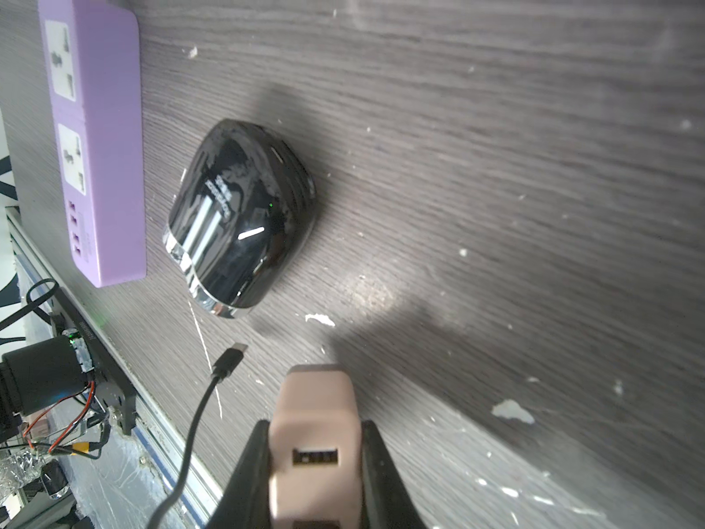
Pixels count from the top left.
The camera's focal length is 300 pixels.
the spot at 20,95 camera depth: 27.8 centimetres
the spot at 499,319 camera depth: 9.4 centimetres
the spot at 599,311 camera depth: 8.1 centimetres
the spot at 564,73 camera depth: 7.5 centimetres
